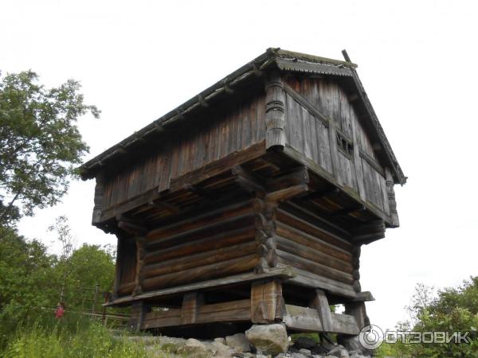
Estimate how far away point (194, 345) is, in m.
7.14
